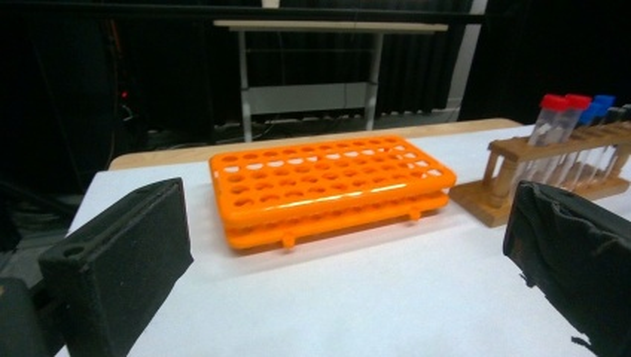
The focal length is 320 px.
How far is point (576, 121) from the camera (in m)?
0.323
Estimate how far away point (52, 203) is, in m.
1.197
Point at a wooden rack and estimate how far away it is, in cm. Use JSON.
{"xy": [594, 182], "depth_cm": 41.0}
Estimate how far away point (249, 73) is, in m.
1.983
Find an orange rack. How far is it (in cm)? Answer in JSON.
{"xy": [296, 191], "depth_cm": 30.3}
